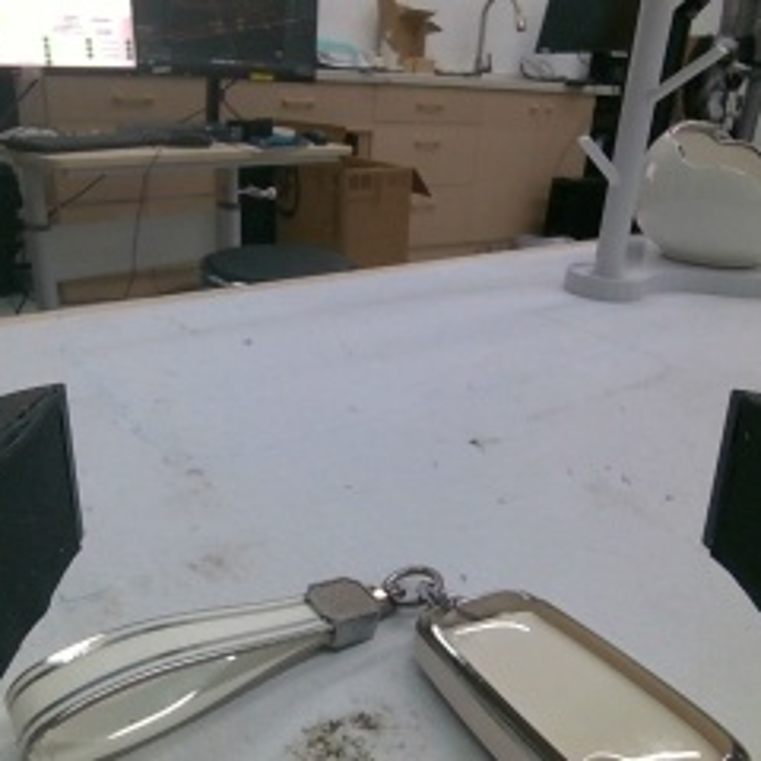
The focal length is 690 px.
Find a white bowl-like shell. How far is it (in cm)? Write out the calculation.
Pixel: (727, 207)
Endpoints: (696, 261), (749, 146)
Span in the image = √((749 - 696)² + (261 - 146)²) = 127 px
Real span ≈ 10.3 cm
Distance from the camera = focal length × real span / span in the image = 690 × 10.3 / 127 = 56.0 cm
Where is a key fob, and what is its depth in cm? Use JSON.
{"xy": [550, 692], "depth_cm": 15.4}
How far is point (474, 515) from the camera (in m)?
0.238
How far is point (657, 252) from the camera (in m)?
0.589
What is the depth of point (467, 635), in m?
0.169
